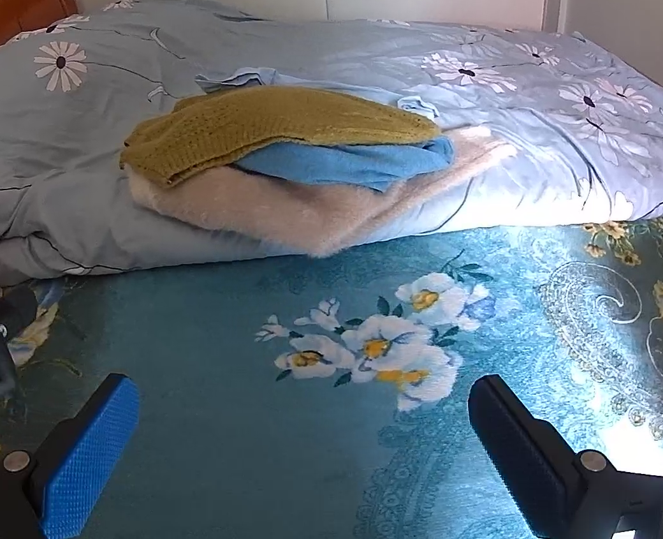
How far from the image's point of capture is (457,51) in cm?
85.1

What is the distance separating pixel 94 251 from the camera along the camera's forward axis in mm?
395

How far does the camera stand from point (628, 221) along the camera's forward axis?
433 millimetres

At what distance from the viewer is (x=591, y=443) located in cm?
26.0

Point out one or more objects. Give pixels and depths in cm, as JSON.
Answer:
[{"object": "olive knit sweater", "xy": [264, 120], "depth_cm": 39.2}, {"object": "blue garment", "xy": [349, 168], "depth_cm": 37.8}, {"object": "light blue daisy-print duvet", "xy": [559, 133], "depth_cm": 49.9}]

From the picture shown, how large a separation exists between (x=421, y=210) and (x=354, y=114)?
12.9 centimetres

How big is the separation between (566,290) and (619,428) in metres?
0.16

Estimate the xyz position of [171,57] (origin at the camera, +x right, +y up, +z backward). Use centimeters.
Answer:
(-36.9, 50.1, -76.6)

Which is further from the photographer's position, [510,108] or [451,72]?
[451,72]

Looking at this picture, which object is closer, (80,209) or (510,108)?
(80,209)

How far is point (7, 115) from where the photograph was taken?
1.407 ft

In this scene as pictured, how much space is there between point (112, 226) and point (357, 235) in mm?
273

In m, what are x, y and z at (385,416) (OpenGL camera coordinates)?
(0.045, -0.121, -0.304)

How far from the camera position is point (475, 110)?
0.57 m

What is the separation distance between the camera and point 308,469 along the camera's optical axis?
276 mm

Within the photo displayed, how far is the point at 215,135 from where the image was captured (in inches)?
15.87

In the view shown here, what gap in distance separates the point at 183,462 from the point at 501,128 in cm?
58.2

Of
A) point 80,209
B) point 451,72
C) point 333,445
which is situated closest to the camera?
point 333,445
